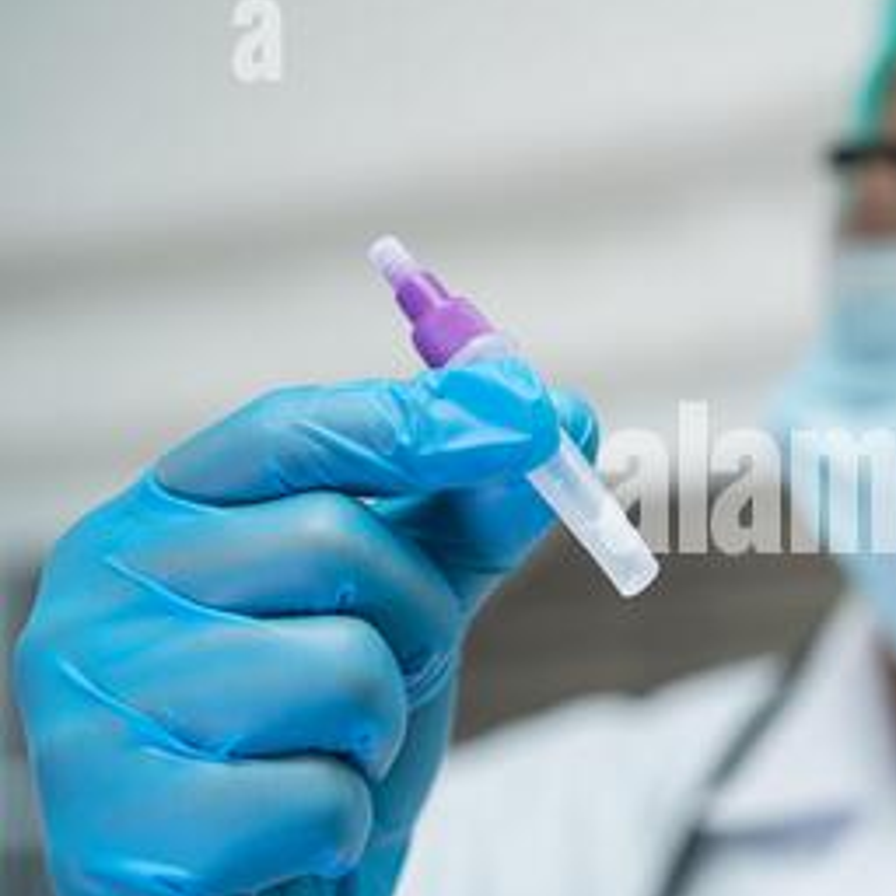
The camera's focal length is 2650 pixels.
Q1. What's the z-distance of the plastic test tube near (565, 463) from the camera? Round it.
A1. 0.42 metres.

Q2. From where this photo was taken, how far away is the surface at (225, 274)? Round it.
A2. 0.73 metres.

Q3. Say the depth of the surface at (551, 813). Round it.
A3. 0.61 metres.

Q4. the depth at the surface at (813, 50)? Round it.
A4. 0.73 metres.

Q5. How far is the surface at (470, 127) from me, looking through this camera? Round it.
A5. 0.68 metres.

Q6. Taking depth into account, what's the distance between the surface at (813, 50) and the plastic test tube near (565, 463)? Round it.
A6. 0.33 metres.

